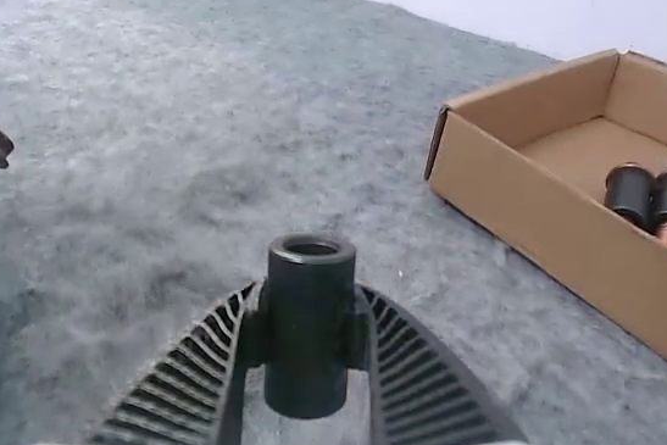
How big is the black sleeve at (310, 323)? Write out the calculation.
True size ≈ 4.0 cm
Edge pixels: (310, 234), (310, 418)
Size in the image = 418 - 234 = 184 px
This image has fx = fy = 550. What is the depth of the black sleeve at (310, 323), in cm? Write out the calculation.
Depth = focal length · true size / size in the image = 550 · 4.0 / 184 = 12.0 cm
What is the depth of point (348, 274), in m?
0.11
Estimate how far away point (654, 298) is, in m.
0.18
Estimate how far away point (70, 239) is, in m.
0.21
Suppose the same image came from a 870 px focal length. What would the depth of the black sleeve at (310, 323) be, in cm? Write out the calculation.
Depth = focal length · true size / size in the image = 870 · 4.0 / 184 = 18.9 cm
